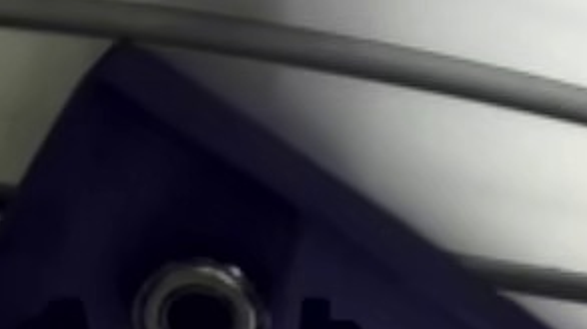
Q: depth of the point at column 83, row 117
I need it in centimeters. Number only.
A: 17.6
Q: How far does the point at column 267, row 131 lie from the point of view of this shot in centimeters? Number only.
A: 18.0
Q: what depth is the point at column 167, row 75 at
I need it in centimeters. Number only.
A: 16.8
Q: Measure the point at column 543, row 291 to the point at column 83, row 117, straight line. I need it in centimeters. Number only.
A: 13.0
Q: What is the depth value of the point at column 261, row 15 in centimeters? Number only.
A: 17.2
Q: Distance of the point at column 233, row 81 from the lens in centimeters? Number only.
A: 17.9
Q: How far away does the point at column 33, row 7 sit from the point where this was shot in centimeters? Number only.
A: 17.7
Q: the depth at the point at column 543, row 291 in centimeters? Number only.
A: 20.2
